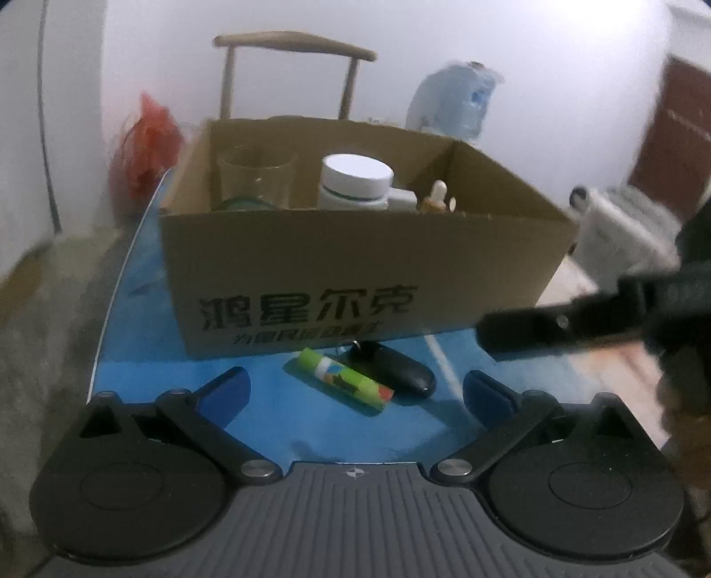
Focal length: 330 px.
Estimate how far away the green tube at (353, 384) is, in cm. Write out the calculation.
True span ≈ 6.7 cm
Opposite edges: (298, 355), (387, 402)
Span in pixels = √((387 - 298)² + (402 - 355)²) = 101 px
Distance = focal length · true span / span in pixels = 330 · 6.7 / 101 = 21.9 cm
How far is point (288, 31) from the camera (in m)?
0.654
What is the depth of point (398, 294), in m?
0.218
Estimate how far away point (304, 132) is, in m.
0.318
